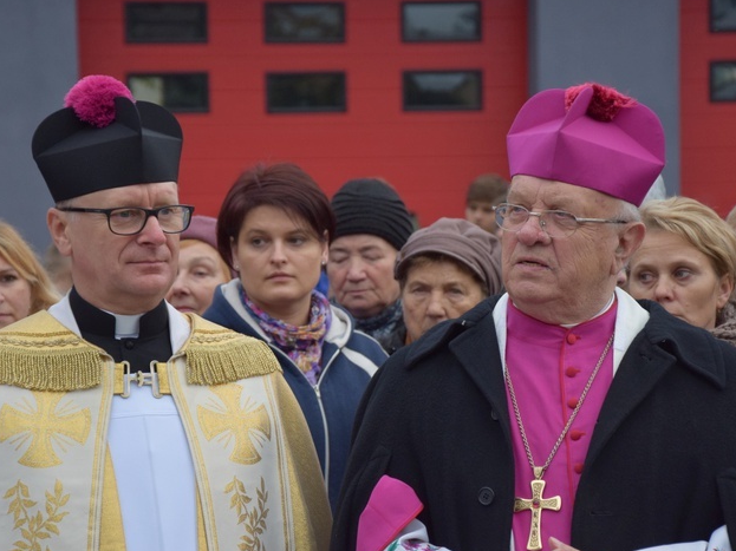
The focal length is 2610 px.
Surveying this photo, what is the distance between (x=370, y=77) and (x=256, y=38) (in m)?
0.99

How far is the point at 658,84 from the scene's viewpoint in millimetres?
20838

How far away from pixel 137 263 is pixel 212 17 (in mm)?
14685

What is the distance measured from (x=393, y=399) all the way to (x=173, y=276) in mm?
722

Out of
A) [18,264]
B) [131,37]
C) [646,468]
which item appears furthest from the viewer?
[131,37]

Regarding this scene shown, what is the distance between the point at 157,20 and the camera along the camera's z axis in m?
21.2

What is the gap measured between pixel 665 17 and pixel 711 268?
1248 cm

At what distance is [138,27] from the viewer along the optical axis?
21146 mm

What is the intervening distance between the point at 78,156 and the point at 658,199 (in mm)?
2786

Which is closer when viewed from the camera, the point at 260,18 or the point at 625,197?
the point at 625,197

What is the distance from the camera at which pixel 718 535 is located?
6.06 meters

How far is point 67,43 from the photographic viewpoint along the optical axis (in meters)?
20.4

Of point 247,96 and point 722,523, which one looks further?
point 247,96

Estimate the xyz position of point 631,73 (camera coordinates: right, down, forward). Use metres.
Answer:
(2.10, -1.61, 20.82)

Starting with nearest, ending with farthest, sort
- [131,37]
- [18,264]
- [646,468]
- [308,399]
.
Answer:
[646,468]
[308,399]
[18,264]
[131,37]

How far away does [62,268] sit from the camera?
42.4 ft

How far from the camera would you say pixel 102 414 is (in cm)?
659

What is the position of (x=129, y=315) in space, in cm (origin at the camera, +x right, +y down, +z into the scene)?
(-63, 11, 692)

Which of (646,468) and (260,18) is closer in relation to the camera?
(646,468)

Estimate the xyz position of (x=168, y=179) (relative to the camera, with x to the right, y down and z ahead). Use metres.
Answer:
(-0.53, -0.25, 6.93)

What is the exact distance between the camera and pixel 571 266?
6381 mm

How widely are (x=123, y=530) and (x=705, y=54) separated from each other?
15.8 metres

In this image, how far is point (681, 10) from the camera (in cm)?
2154
